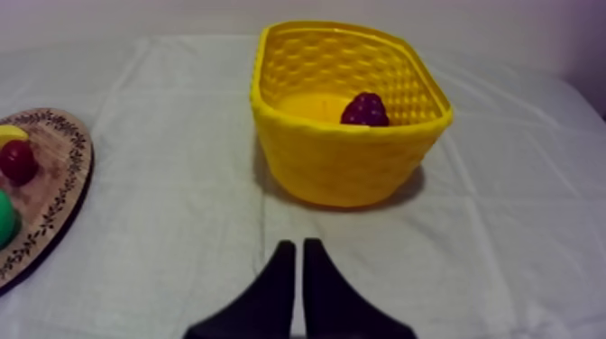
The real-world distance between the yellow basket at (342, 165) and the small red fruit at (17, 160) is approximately 35 cm.
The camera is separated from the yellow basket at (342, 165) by 28 cm.
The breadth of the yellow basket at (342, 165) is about 16 cm.
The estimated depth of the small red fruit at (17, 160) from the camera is 29 cm.
